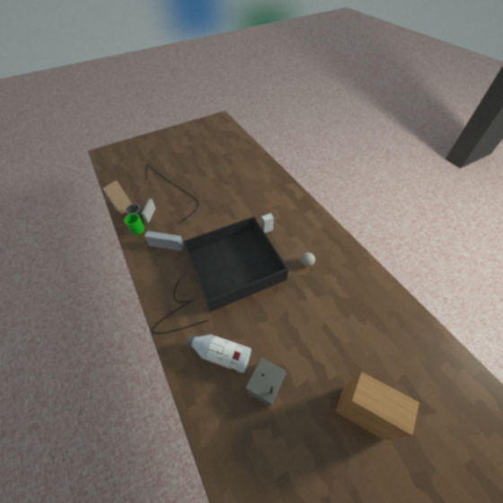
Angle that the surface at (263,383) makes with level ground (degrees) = 0°
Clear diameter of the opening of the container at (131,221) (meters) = 0.042 m
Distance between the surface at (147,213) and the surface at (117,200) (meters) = 0.126 m
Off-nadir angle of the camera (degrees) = 37°
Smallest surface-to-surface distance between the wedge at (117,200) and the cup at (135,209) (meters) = 0.038 m
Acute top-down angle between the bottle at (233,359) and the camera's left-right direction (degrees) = 19°
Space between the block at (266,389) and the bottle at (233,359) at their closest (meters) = 0.024 m
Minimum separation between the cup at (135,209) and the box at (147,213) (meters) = 0.016 m
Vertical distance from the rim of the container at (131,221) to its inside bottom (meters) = 0.046 m
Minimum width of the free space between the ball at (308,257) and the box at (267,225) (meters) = 0.149 m
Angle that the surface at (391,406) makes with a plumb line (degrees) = 90°
